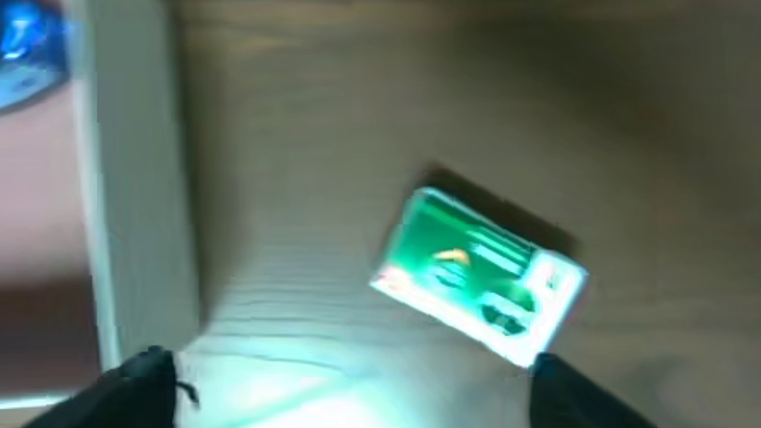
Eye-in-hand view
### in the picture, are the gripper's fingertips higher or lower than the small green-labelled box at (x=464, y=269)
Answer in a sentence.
The gripper's fingertips are lower in the picture.

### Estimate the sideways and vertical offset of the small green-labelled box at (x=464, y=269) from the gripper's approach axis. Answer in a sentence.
It's 2.1 inches to the right and 2.3 inches down.

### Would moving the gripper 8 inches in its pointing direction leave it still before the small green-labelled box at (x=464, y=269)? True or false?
false

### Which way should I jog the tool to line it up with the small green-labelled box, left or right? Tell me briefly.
right

